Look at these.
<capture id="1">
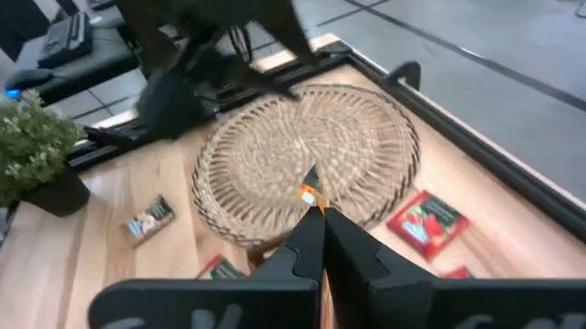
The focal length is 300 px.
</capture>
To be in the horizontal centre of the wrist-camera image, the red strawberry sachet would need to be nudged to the left.
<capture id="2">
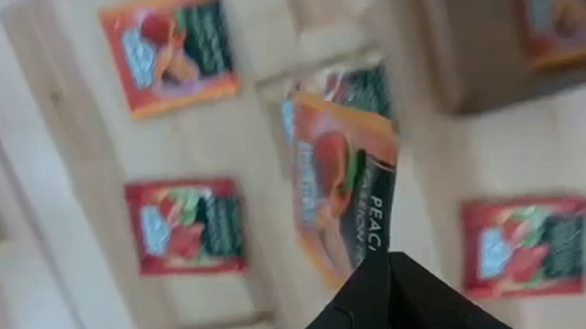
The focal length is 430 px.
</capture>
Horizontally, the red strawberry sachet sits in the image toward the right.
